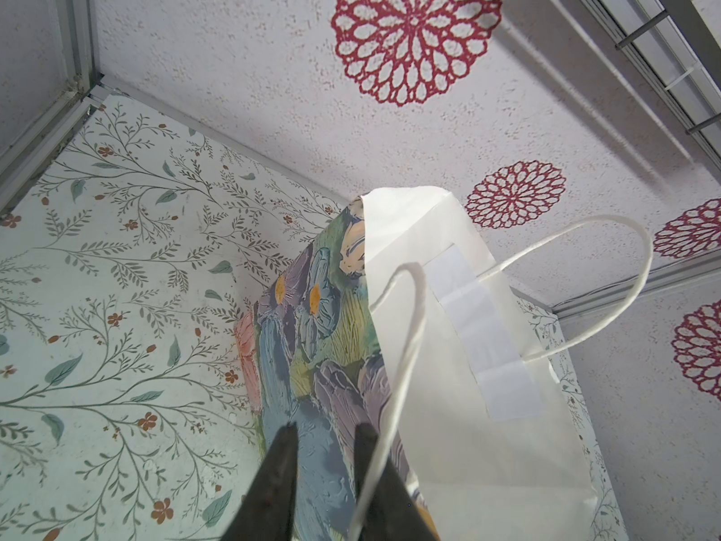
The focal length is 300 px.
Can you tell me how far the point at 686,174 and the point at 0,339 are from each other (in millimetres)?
962

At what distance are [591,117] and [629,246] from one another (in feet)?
1.27

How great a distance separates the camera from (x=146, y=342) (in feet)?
1.01

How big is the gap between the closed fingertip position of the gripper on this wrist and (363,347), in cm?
6.3

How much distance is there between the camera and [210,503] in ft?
0.94

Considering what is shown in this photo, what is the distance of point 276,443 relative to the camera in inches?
3.18

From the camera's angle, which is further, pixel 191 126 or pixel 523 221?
pixel 523 221

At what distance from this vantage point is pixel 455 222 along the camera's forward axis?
0.812 ft

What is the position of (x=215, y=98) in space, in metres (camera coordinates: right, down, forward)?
(-0.234, -0.259, 0.460)

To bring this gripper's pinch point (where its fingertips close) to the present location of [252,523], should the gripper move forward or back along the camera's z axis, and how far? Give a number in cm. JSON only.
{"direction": "back", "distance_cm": 3.7}

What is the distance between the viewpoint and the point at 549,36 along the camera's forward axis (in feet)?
1.33

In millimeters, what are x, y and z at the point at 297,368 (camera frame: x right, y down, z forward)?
(-48, 67, 219)

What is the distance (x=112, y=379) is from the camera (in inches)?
10.98

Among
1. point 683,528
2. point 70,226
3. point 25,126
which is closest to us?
point 70,226

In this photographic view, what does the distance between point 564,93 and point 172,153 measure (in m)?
0.57

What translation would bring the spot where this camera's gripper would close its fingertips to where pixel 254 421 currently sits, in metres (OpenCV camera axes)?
(-0.110, 0.111, 0.240)

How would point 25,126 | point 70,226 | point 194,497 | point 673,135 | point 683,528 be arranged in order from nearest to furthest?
point 194,497
point 70,226
point 25,126
point 673,135
point 683,528

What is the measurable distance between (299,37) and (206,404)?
0.45m

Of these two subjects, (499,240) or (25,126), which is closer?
(25,126)

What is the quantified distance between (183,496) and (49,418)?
0.14 m

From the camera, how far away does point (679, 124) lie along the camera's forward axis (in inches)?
19.58

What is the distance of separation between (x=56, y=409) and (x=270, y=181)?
38.4 cm

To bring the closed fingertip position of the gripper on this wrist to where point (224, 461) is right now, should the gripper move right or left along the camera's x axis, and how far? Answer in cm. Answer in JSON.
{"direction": "left", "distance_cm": 13.3}

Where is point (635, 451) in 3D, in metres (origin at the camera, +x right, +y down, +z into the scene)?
(0.612, 0.379, 0.755)

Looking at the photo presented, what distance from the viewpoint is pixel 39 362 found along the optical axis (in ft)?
0.82

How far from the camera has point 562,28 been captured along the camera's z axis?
0.40 meters
